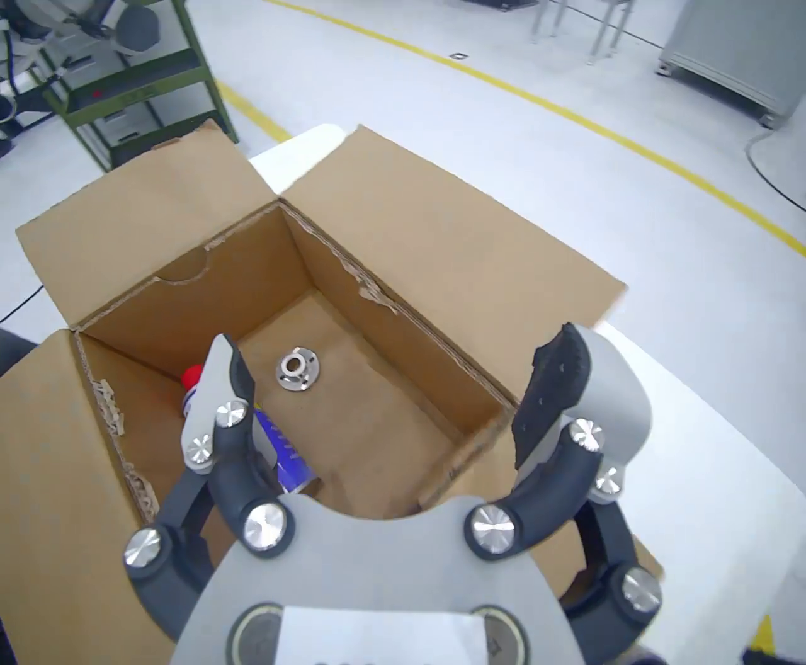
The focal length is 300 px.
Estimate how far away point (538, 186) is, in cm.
143.9
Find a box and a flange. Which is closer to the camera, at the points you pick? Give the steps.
Box: at (440, 251), depth ≈ 24.6 cm
Flange: at (298, 371), depth ≈ 36.5 cm
Compare the depths: 24.6 < 36.5
Closer to the camera: box
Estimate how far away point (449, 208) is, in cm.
25.8
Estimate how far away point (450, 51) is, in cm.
213.2
